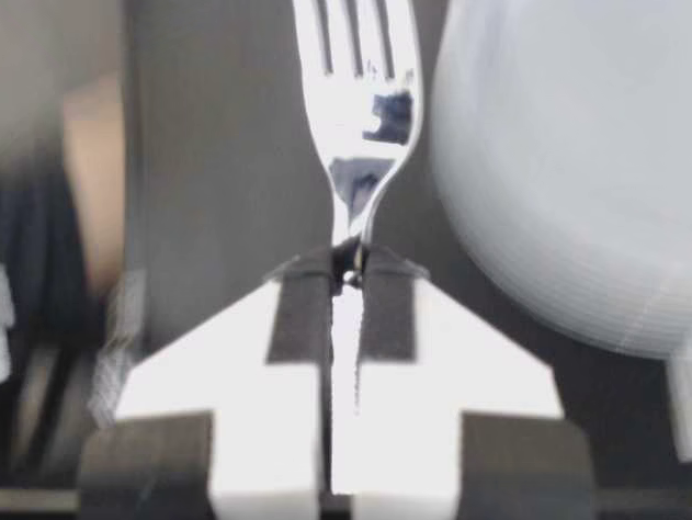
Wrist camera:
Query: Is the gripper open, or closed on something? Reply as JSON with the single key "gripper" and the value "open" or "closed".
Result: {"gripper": "closed"}
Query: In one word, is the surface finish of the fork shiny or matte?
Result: Shiny
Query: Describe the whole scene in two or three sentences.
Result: A gripper with white and dark parts is holding a shiny metal fork, with the tines pointing toward the top of the photo. To the right is a rounded, whitish item with fine ridges along its edge, resting on a dark grey surface. The left side is blurry, with dark and tan shapes that are hard to make out.
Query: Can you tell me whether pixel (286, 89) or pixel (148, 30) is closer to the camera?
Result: Pixel (286, 89)
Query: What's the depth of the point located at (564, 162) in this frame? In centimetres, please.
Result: 34.9 cm
